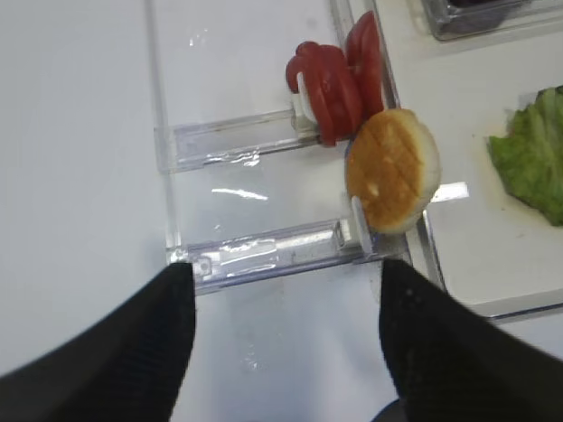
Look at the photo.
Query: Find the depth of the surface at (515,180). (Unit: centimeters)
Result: 33.8 cm
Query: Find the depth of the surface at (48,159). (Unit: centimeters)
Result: 37.7 cm
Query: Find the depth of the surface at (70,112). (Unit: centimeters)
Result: 38.6 cm
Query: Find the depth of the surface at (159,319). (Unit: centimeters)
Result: 9.3 cm
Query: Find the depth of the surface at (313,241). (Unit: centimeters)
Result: 35.2 cm
